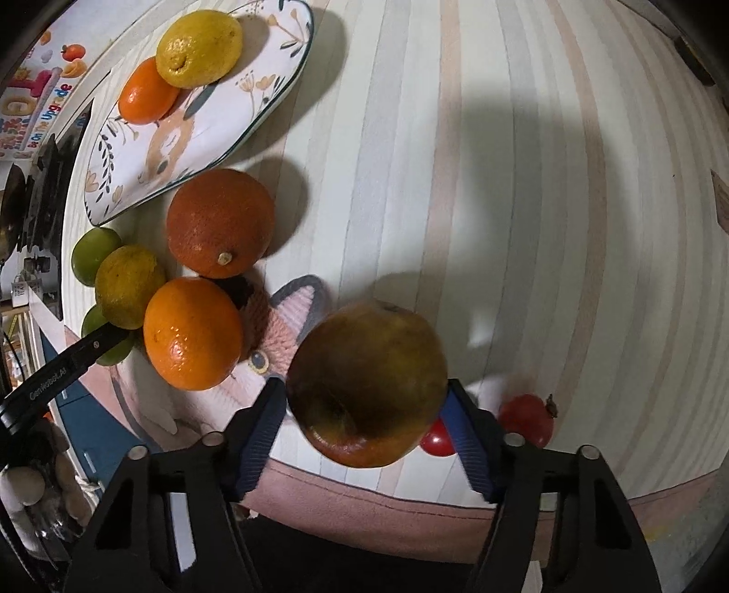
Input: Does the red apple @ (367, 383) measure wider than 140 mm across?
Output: No.
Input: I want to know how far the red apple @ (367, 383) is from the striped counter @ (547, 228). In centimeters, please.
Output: Somewhere around 11.0 cm.
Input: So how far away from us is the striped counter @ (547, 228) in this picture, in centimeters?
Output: It's roughly 11.1 cm from the lens.
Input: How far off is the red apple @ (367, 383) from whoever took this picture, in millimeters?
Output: The depth is 86 mm.
